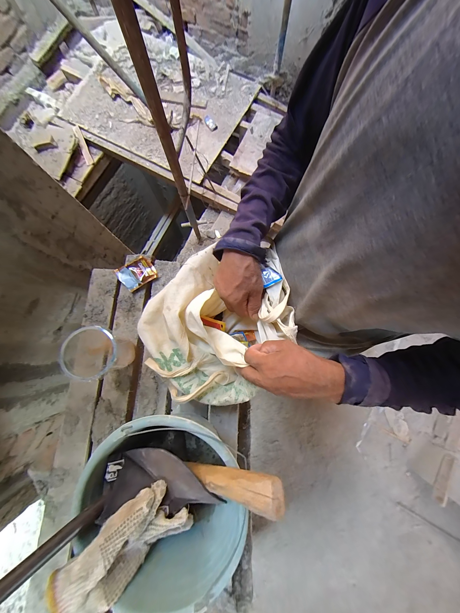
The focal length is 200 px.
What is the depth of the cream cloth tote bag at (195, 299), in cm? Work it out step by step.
Opposite edges: (213, 244), (213, 405)
Real span ≈ 31.0 cm
Apparent span = 405 − 244 = 161 px
Distance from the camera = focal length × real span / apparent span = 200 × 31.0 / 161 = 38.5 cm
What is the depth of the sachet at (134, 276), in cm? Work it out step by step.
Opposite edges: (120, 282), (152, 262)
Real span ≈ 9.5 cm
Apparent span = √((152 − 120)² + (282 − 262)²) = 38 px
Distance from the camera = focal length × real span / apparent span = 200 × 9.5 / 38 = 50.0 cm
